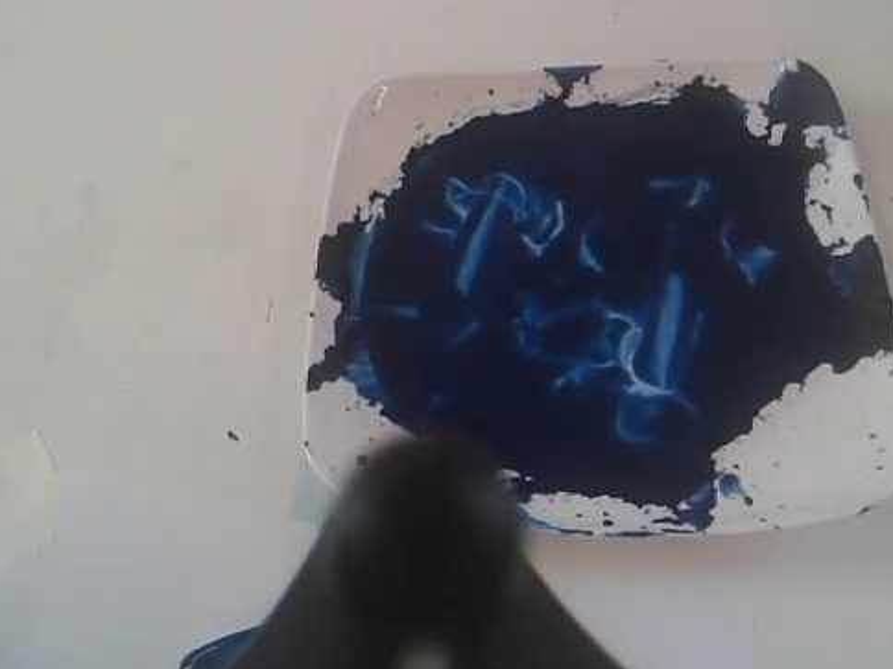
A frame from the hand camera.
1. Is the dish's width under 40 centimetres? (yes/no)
Yes.
